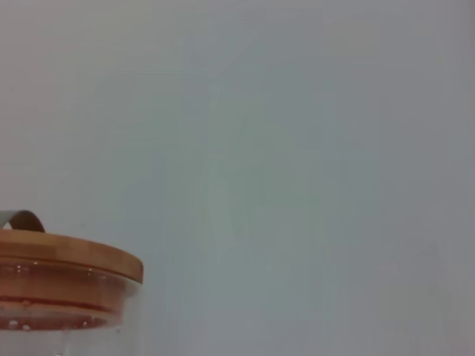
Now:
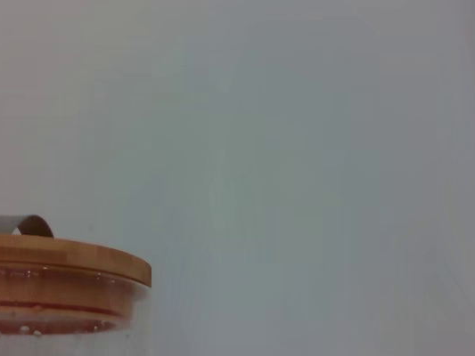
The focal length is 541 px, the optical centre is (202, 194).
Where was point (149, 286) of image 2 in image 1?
[140, 282]
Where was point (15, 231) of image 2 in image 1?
[6, 226]
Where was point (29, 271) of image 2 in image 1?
[19, 265]
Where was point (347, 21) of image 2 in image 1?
[342, 22]
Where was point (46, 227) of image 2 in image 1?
[38, 222]
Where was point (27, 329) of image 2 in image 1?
[15, 324]
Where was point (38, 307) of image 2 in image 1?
[28, 302]
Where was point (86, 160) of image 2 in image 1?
[80, 157]
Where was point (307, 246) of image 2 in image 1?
[300, 246]
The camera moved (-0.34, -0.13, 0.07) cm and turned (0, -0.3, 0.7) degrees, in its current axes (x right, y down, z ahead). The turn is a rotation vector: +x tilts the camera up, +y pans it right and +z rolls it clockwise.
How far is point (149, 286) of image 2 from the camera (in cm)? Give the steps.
Match in image 1: (140, 282)
Lens distortion: small
Corrected for the turn = (140, 282) rotated by (0, 0.3, -0.7) degrees = (144, 283)
Disparity in x = 144 - 149 = -5 px, too small to triangulate
Depth by eye ≈ 32.0 cm
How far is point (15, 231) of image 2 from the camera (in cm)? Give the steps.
Match in image 1: (6, 226)
Lens distortion: small
Corrected for the turn = (6, 226) rotated by (0, 0.3, -0.7) degrees = (10, 228)
Disparity in x = 10 - 15 = -5 px, too small to triangulate
Depth by eye ≈ 32.1 cm
